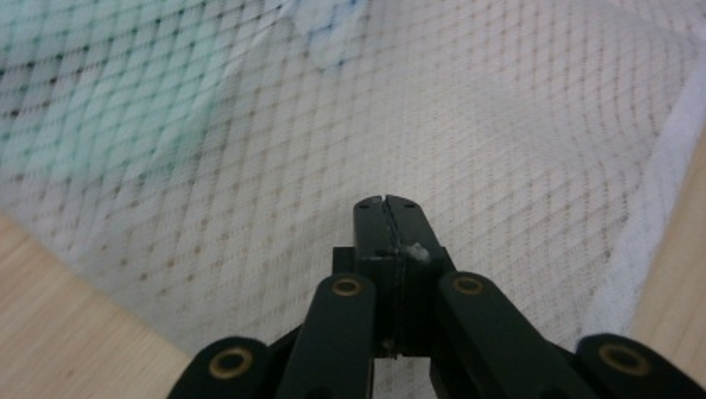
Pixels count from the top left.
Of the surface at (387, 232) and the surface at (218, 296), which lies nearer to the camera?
the surface at (387, 232)
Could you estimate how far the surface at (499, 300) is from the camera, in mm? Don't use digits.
sixty-six millimetres
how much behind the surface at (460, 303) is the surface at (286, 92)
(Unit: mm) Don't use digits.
ninety-one millimetres
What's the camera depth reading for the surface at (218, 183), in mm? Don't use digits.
one hundred forty-eight millimetres
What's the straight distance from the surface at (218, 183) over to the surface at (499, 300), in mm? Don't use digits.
one hundred eighteen millimetres
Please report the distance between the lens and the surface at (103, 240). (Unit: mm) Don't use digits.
one hundred forty-three millimetres
